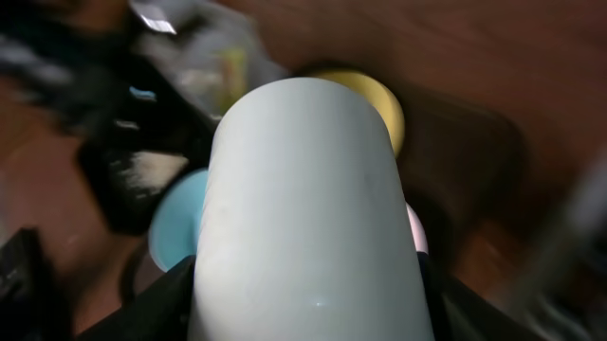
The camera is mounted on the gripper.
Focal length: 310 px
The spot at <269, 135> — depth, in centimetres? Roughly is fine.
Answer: 9 centimeters.
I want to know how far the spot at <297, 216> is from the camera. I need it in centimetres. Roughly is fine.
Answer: 7 centimeters.
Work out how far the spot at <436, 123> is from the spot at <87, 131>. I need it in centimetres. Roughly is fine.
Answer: 31 centimeters.
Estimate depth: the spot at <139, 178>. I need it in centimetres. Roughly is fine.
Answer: 49 centimeters.
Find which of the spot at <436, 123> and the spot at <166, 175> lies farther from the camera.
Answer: The spot at <166, 175>.
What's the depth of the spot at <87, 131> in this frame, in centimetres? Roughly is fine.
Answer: 20 centimeters.
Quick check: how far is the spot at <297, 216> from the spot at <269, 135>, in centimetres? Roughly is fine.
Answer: 3 centimeters.
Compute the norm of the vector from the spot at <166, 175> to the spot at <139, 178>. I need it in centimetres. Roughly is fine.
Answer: 6 centimeters.
